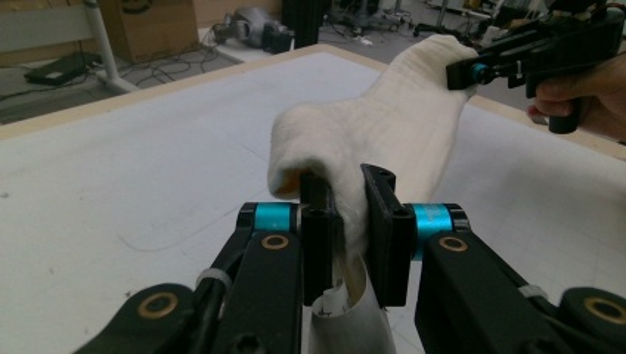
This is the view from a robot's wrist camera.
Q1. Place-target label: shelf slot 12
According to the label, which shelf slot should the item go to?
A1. The item should go to shelf slot 12.

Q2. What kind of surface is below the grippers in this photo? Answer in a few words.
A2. A white tabletop with a wooden edge

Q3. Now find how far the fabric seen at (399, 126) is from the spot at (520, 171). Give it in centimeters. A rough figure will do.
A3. I'd say 23 cm.

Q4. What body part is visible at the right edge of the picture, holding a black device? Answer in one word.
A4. Hand

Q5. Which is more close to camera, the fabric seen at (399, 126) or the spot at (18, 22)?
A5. Going with the fabric seen at (399, 126).

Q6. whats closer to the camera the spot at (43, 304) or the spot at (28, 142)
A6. The closer one is the spot at (43, 304).

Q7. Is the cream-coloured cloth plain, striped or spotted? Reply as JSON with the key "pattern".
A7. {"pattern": "plain"}

